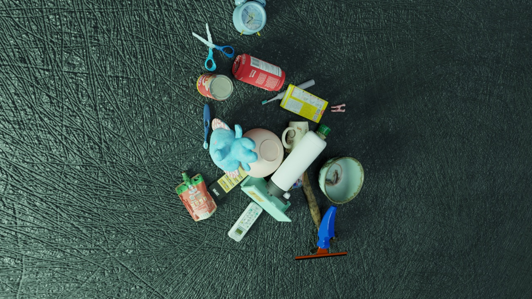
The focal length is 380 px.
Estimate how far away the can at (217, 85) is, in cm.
102.4
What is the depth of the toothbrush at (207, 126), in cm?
109.6
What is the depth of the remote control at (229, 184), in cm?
116.5
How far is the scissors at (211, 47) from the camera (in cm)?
105.9
